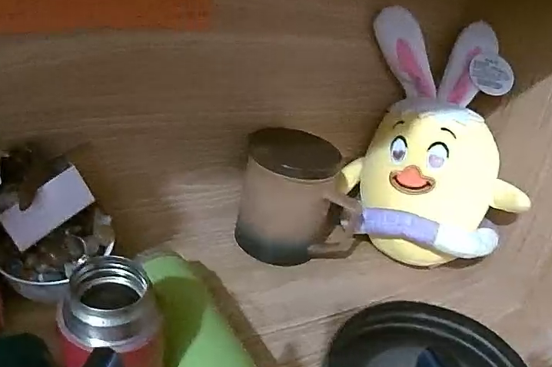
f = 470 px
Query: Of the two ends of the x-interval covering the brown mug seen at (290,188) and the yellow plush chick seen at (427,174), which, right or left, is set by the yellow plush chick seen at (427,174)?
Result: Right.
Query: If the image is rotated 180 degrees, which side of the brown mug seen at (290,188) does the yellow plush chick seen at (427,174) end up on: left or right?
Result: Left.
